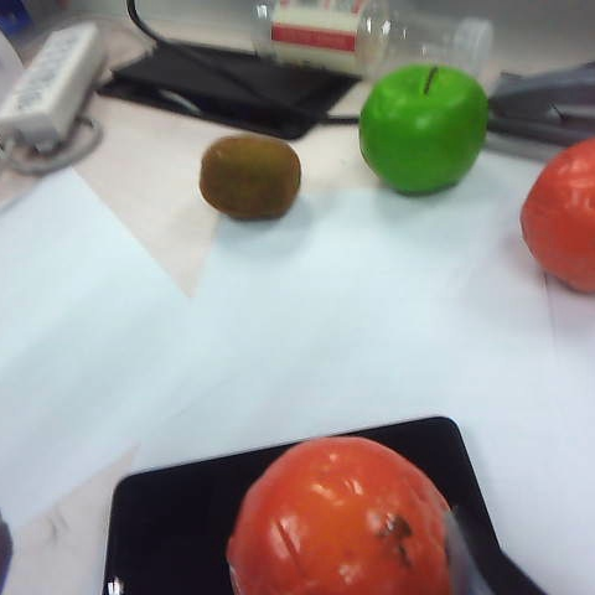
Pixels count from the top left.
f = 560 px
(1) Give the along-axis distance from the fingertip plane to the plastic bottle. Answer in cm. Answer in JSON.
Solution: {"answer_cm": 43.4}
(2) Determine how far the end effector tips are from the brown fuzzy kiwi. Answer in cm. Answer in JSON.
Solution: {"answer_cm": 29.5}
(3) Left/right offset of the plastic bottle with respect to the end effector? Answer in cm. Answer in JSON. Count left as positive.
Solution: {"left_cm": -6.8}
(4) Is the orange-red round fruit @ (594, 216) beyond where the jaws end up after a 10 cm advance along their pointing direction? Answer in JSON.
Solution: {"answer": true}
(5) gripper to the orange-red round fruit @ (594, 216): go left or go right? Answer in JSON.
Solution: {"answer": "right"}
